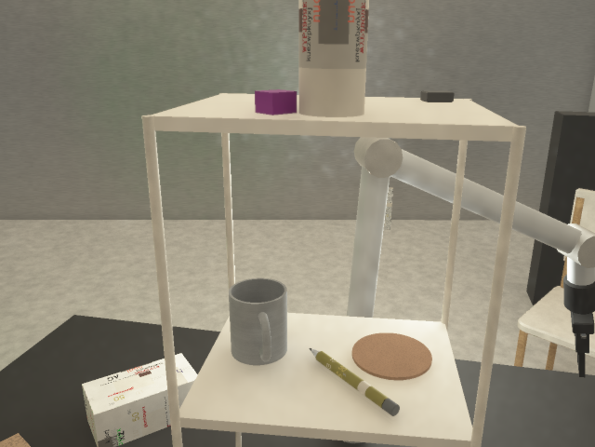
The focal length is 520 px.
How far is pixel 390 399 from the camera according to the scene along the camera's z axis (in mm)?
565

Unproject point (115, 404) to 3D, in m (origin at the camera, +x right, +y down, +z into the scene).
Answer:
(-0.321, 0.320, 0.929)

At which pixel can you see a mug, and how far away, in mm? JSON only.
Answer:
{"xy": [257, 318], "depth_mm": 607}

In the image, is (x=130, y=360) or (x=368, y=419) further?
(x=130, y=360)

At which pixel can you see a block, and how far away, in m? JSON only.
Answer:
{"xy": [275, 101], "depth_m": 0.453}

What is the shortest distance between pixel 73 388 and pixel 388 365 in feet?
2.55

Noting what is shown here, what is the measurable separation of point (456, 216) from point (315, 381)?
10.90 inches

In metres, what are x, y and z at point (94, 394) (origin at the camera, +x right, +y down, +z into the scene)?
(-0.369, 0.310, 0.957)

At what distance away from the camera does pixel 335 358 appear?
0.64 metres

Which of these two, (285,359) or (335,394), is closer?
(335,394)

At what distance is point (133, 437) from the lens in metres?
0.96

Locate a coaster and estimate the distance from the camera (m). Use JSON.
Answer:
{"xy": [391, 356], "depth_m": 0.637}

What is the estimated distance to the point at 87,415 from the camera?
99.2 centimetres

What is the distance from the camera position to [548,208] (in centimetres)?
261.8

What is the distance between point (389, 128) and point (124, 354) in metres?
1.02

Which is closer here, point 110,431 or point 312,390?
point 312,390

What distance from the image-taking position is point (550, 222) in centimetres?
86.1

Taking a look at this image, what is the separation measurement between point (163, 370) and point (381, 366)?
0.56m

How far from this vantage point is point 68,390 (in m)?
1.10

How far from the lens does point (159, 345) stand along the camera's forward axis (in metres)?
1.26

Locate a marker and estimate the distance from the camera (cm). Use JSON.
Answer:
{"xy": [357, 383], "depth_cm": 57.5}
